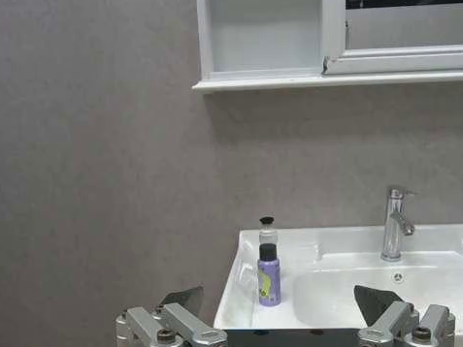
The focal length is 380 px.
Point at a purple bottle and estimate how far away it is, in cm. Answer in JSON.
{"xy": [269, 266], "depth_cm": 72.6}
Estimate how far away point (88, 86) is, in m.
0.963
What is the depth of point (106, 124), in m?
0.985
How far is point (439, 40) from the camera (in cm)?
83.7
